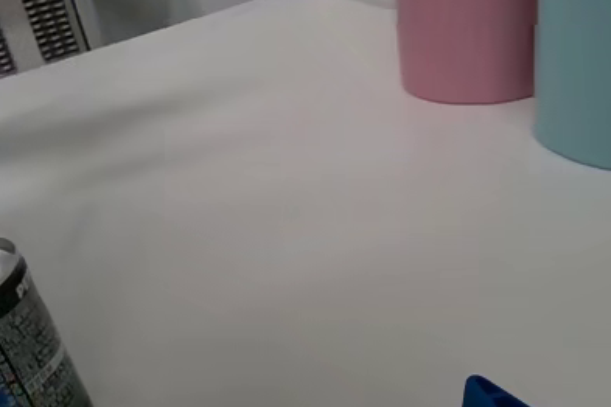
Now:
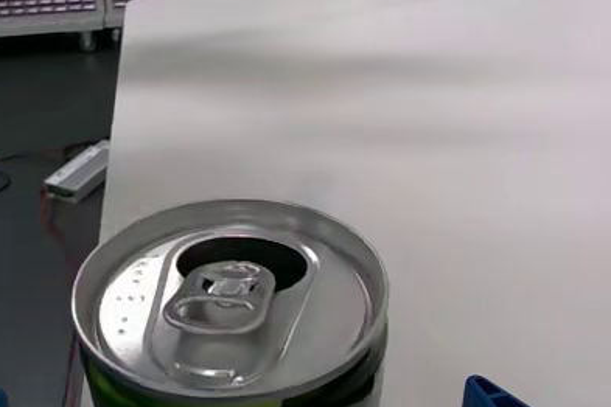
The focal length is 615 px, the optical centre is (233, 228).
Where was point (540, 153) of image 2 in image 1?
[234, 152]
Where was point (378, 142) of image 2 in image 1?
[130, 173]
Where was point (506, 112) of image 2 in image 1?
[219, 128]
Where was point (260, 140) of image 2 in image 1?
[50, 194]
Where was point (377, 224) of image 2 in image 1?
[124, 229]
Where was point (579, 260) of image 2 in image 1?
[242, 216]
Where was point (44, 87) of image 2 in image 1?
out of view
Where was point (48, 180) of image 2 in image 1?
out of view
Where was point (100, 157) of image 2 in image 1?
out of view
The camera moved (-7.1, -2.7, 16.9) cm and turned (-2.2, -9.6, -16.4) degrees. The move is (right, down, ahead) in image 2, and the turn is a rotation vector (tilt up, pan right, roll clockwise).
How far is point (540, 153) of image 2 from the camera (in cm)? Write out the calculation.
Match in image 1: (234, 152)
Lens distortion: small
Without the rotation = (234, 152) rotated by (2.2, 9.6, 16.4) degrees = (362, 145)
Parallax in x = 362 − 540 = -178 px
Pixels from centre = 362 − 233 = 129 px
Depth = (focal length × move right − pixels from centre × move ahead) / parallax = (615 × (-7.1) − 129 × 16.9) / (-178) = (-4366.5 − 2180.1) / (-178) = -6546.6 / (-178) = 36.8 cm
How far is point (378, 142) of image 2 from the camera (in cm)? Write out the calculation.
Match in image 1: (130, 173)
Lens distortion: small
Without the rotation = (130, 173) rotated by (2.2, 9.6, 16.4) degrees = (255, 138)
Parallax in x = 255 − 378 = -123 px
Pixels from centre = 255 − 233 = 22 px
Depth = (focal length × move right − pixels from centre × move ahead) / parallax = (615 × (-7.1) − 22 × 16.9) / (-123) = (-4366.5 − 371.8) / (-123) = -4738.3 / (-123) = 38.5 cm
